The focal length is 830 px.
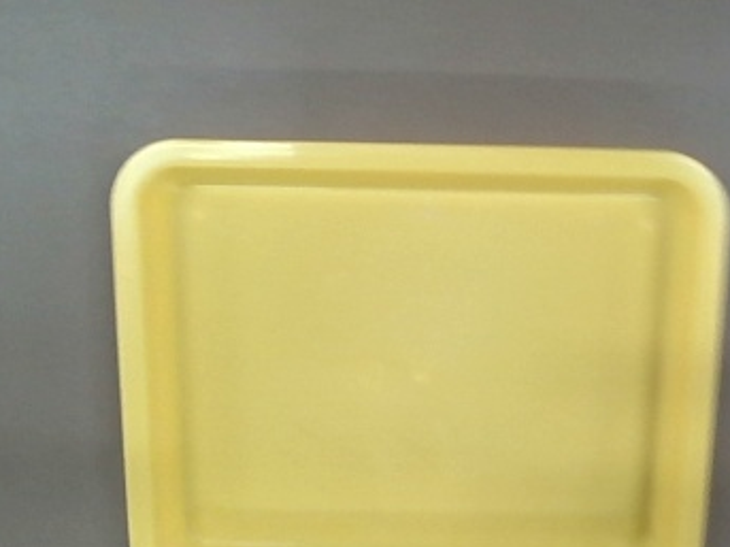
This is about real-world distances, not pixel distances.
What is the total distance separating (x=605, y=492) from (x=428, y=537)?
11.1 cm

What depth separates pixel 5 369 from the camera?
0.51 meters

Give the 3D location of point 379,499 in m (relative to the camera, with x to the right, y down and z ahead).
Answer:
(0.009, 0.136, 0.491)

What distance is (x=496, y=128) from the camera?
1.533 ft

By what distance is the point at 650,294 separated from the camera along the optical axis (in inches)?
18.39

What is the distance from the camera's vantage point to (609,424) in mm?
476

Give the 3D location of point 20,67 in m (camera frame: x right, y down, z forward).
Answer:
(-0.189, -0.113, 0.489)

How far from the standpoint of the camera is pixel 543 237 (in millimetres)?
470

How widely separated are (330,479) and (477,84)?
24.6 cm

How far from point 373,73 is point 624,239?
17.0 centimetres

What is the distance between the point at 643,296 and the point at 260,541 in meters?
0.27

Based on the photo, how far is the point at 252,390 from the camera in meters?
0.49

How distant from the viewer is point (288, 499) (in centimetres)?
49.6

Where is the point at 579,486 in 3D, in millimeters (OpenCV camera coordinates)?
(130, 129, 480)

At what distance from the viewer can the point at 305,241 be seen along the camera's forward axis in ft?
1.58

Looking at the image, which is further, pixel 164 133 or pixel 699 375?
pixel 164 133

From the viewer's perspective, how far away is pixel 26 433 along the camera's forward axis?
20.02 inches

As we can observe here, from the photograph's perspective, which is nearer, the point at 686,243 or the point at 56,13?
the point at 686,243

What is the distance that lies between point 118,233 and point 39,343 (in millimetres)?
94

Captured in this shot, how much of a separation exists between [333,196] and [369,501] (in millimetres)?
182
